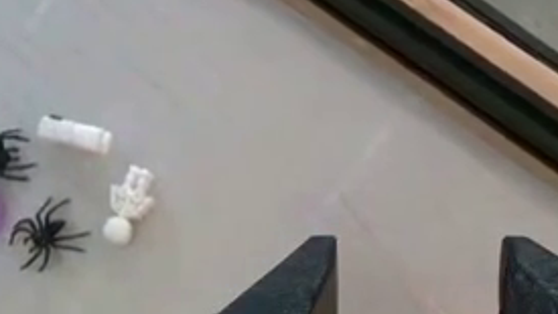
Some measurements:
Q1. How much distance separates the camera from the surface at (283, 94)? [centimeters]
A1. 32.0 centimeters.

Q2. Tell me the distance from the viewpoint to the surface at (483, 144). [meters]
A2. Around 0.305 meters.

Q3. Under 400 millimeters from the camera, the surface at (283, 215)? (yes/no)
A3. yes

